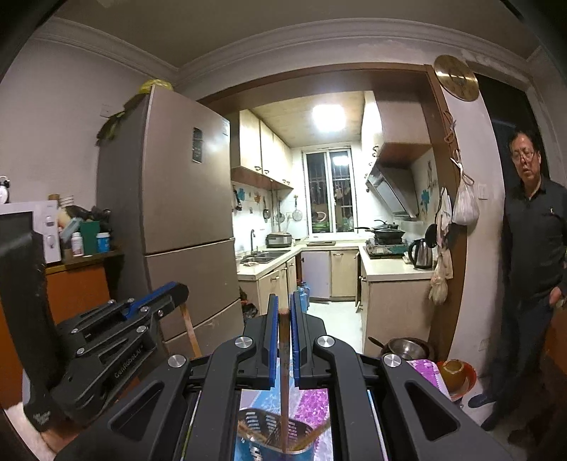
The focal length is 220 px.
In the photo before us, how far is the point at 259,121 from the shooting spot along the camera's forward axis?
2122mm

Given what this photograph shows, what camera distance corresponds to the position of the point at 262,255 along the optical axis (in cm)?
248.3

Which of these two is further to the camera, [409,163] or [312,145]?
[312,145]

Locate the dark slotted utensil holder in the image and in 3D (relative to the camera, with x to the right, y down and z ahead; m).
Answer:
(262, 426), at (-0.038, 0.354, 0.309)

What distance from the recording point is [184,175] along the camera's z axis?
83.2 centimetres

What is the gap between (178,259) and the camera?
811 mm

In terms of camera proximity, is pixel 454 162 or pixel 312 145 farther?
pixel 312 145

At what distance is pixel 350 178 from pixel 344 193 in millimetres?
258

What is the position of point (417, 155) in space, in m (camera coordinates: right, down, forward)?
(1.092, -0.703, 1.420)

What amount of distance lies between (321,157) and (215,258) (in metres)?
2.833

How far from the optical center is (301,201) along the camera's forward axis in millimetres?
3366

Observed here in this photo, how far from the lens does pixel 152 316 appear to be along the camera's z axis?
0.420 feet

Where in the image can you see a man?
(532, 248)

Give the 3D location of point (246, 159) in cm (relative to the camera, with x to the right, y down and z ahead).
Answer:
(-31.8, -74.4, 184.7)

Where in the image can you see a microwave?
[32, 227]

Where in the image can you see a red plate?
(472, 378)

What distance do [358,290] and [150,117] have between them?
2.780 metres

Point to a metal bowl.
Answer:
[408, 349]

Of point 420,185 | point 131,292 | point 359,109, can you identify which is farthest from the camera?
point 359,109

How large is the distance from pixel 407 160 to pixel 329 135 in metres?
1.492

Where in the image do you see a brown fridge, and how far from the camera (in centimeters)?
[184,213], 84.5 centimeters

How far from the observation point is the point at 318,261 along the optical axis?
2.900 m

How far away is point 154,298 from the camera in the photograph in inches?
5.84
